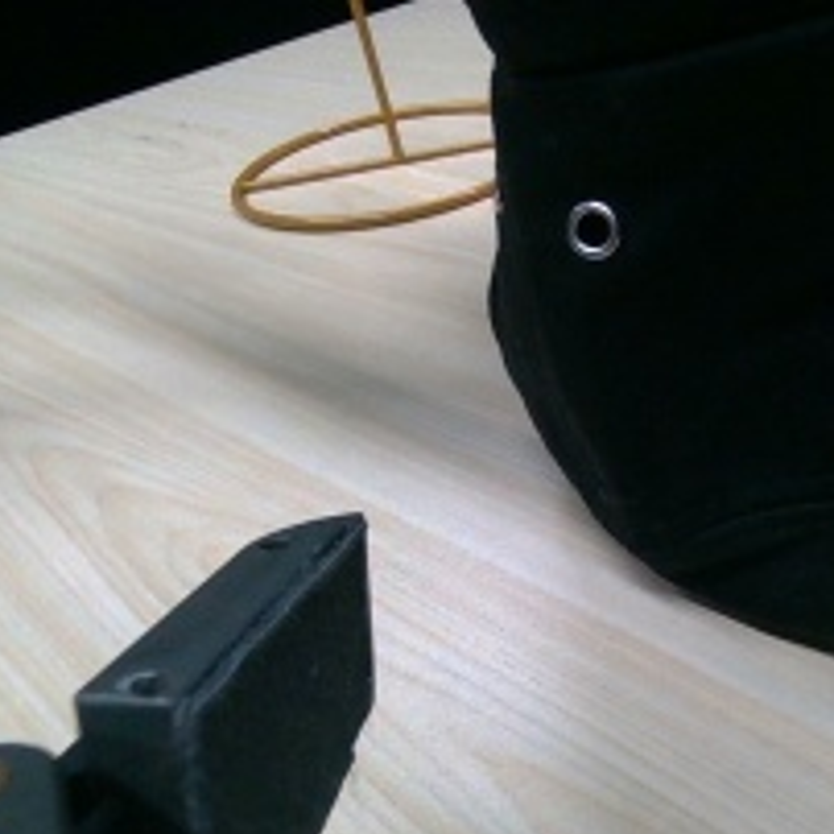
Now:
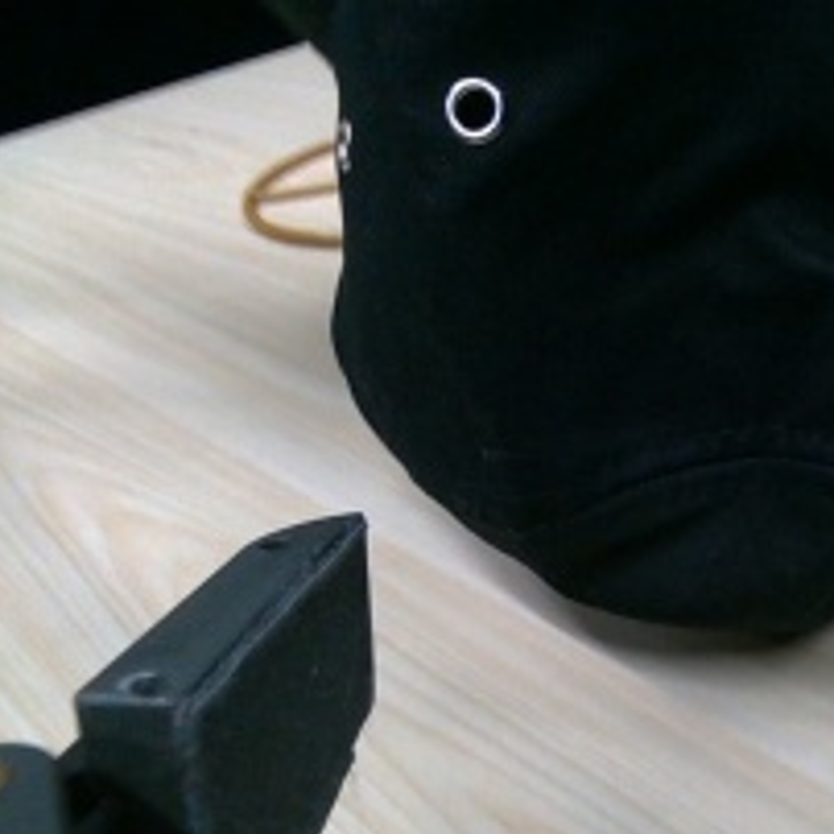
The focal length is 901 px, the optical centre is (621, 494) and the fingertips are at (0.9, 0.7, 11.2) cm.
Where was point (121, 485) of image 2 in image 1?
[113, 459]
